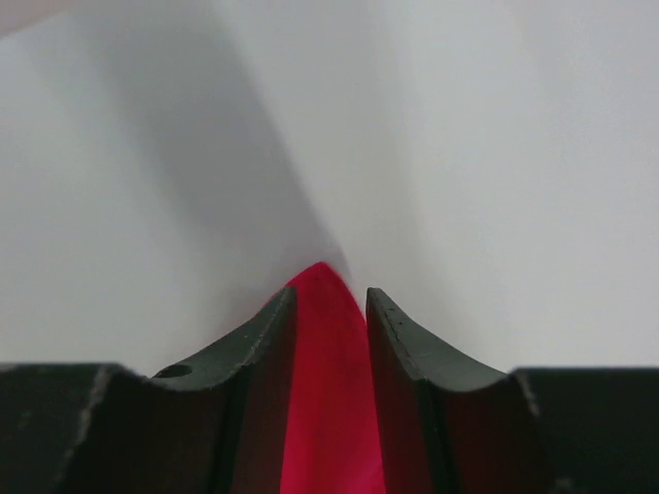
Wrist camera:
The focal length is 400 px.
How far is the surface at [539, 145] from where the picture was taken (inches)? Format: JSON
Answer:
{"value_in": 6.9}
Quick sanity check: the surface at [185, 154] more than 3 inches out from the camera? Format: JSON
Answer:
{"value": true}
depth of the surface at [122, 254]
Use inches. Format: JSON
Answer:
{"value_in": 6.3}
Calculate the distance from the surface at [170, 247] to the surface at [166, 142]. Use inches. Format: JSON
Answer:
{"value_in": 1.6}
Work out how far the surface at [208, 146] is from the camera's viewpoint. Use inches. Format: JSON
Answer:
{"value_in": 6.2}
